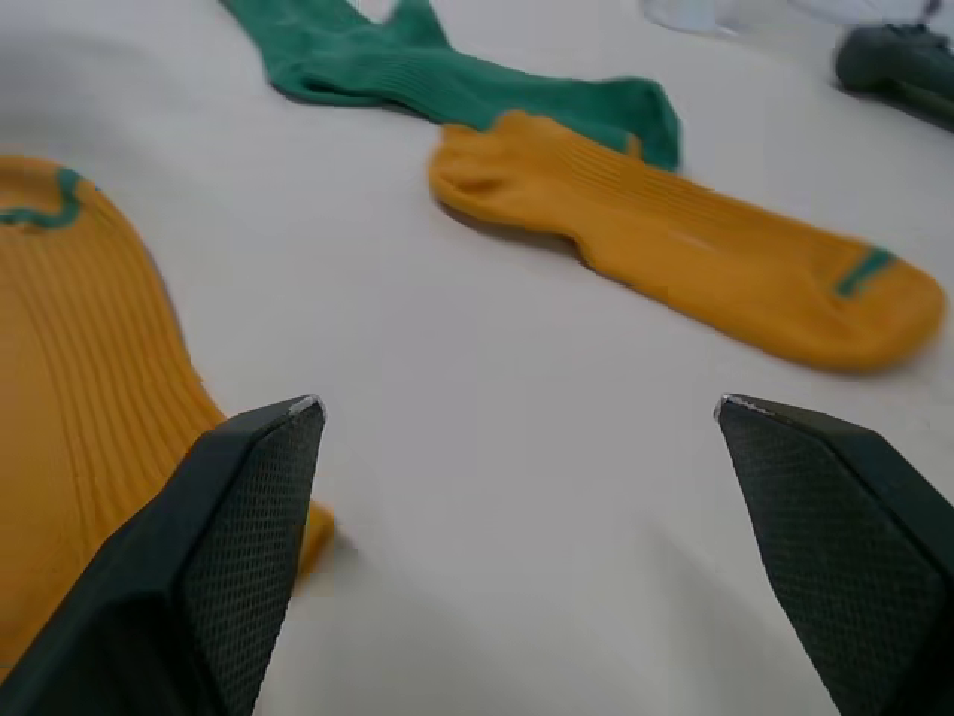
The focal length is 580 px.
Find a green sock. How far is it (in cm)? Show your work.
Position in the image: (325, 55)
Edges: (244, 28), (671, 107)
Apparent span = sqrt((671 - 244)^2 + (107 - 28)^2) = 434 px
Real span ≈ 24.3 cm
Distance from the camera = focal length * real span / apparent span = 580 * 24.3 / 434 = 32.5 cm
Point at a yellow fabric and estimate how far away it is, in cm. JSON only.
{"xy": [756, 275], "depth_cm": 24.4}
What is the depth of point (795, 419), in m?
0.08
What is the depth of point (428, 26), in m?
0.35
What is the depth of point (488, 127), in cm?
30.6
